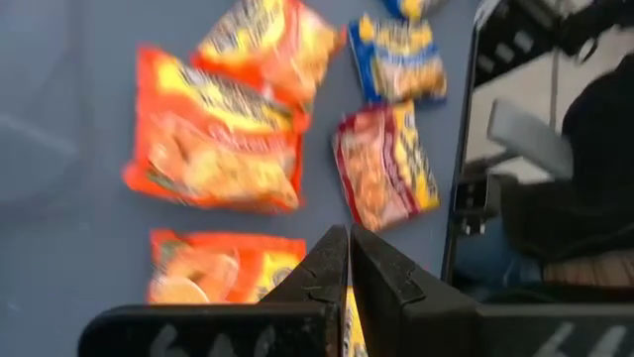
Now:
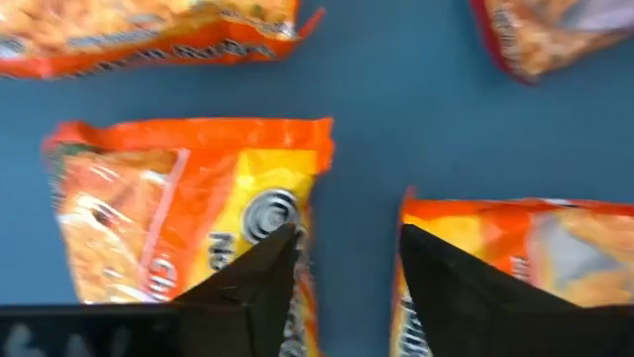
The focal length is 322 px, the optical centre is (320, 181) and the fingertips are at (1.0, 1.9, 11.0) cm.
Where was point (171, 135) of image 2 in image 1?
[230, 241]
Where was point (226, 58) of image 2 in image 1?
[259, 211]
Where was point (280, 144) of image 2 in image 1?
[281, 249]
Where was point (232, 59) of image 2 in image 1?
[260, 212]
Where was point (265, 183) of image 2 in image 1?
[278, 264]
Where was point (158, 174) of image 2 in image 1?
[230, 257]
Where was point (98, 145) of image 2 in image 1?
[190, 242]
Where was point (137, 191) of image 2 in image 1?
[219, 265]
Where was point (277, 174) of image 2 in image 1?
[282, 261]
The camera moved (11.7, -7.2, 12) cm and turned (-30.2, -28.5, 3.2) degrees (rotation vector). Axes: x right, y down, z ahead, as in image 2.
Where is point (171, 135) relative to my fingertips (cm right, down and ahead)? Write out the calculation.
Match in image 1: (230, 241)
Lens distortion: small
Corrected for the turn = (230, 241) rotated by (30.2, 28.5, -3.2) degrees = (396, 63)
Parallax in x = 396 - 171 = 225 px
Pixels from centre = 396 - 320 = 76 px
Depth = (focal length * move right - pixels from centre * move ahead) / parallax = (322 * 11.7 - 76 * 12) / 225 = (3767.4 - 912) / 225 = 2855.4 / 225 = 12.7 cm
Right of the camera = (x - centre x) * depth / focal length = (171 - 320) * 12.7 / 322 = -5.9 cm
Down from the camera = (y - centre y) * depth / focal length = (135 - 181) * 12.7 / 322 = -1.8 cm
Offset = (right, down, depth) - fingertips = (-5.9, -1.8, 12.7) - (1.0, 1.9, 11.0) = (-6.9, -3.7, 1.7) cm
Between the fingers? no
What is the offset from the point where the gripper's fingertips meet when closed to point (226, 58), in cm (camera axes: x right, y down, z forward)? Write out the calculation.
Match in image 1: (259, 211)
Lens distortion: small
Corrected for the turn = (259, 211) rotated by (30.2, 28.5, -3.2) degrees = (426, 24)
Parallax in x = 426 - 226 = 200 px
Pixels from centre = 426 - 320 = 106 px
Depth = (focal length * move right - pixels from centre * move ahead) / parallax = (322 * 11.7 - 106 * 12) / 200 = (3767.4 - 1272) / 200 = 2495.4 / 200 = 12.5 cm
Right of the camera = (x - centre x) * depth / focal length = (226 - 320) * 12.5 / 322 = -3.6 cm
Down from the camera = (y - centre y) * depth / focal length = (58 - 181) * 12.5 / 322 = -4.8 cm
Offset = (right, down, depth) - fingertips = (-3.6, -4.8, 12.5) - (1.0, 1.9, 11.0) = (-4.6, -6.7, 1.5) cm
Between the fingers? no
